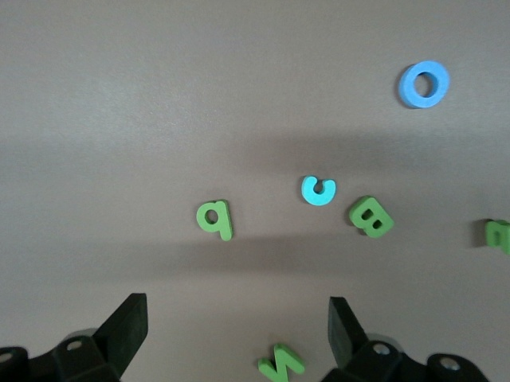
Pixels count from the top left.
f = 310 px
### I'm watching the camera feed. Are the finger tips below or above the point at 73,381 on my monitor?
Above.

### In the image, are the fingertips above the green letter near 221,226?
No.

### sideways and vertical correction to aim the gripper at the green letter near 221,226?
Left 1.7 cm, then up 3.1 cm.

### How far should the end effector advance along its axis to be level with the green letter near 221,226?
7.9 cm.

